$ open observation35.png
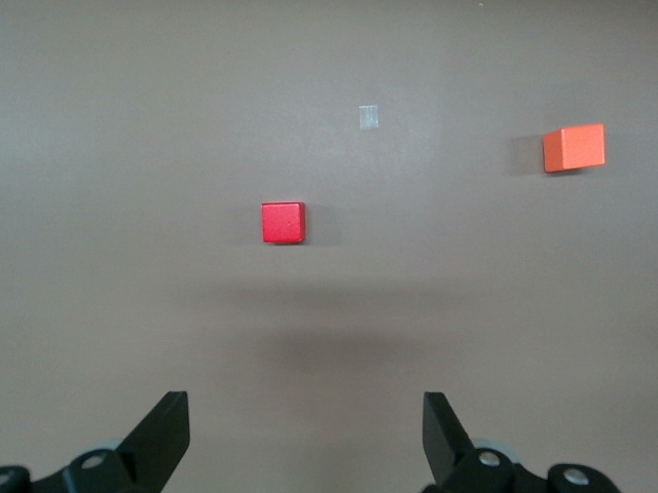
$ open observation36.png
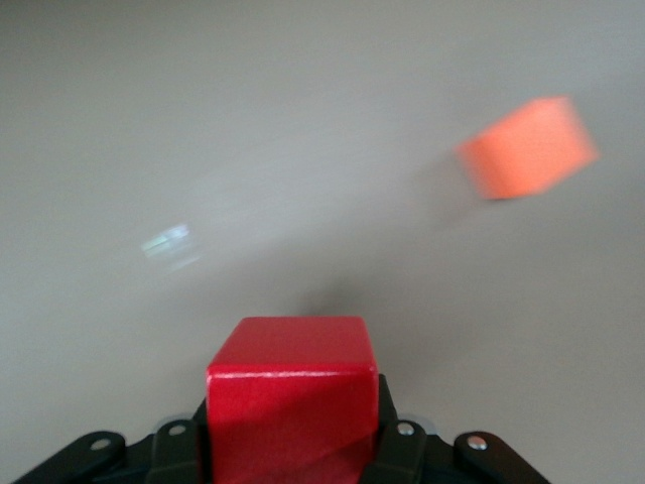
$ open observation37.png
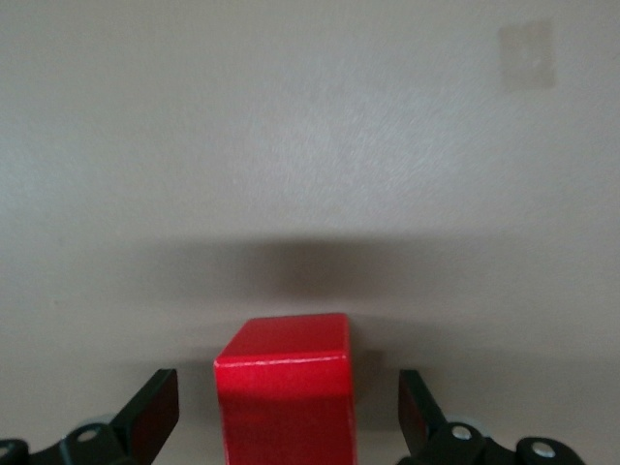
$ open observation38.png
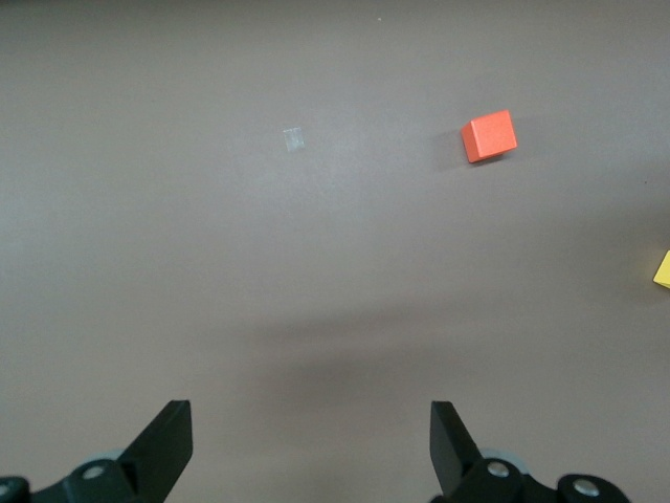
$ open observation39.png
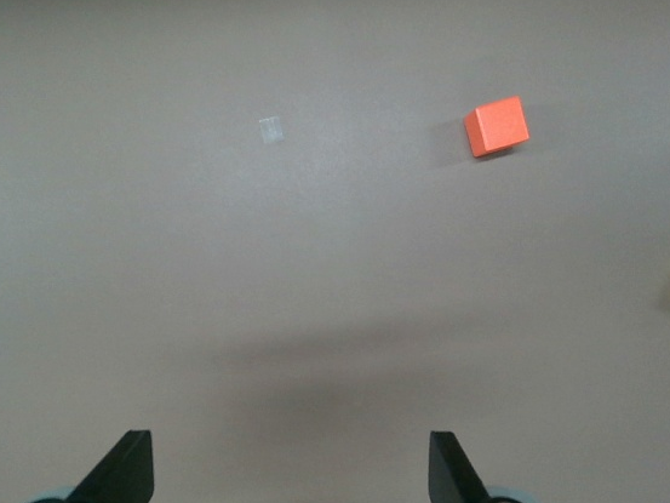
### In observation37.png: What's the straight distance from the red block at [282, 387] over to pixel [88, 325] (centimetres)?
11.5 centimeters.

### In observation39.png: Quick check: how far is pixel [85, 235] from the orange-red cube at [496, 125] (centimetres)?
49.8 centimeters.

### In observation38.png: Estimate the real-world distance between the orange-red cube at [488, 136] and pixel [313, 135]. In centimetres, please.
22.8 centimeters.

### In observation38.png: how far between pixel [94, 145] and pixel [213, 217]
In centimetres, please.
19.4 centimeters.

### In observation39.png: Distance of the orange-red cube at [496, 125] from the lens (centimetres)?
51.9 centimeters.

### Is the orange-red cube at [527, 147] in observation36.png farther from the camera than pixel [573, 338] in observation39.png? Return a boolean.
False

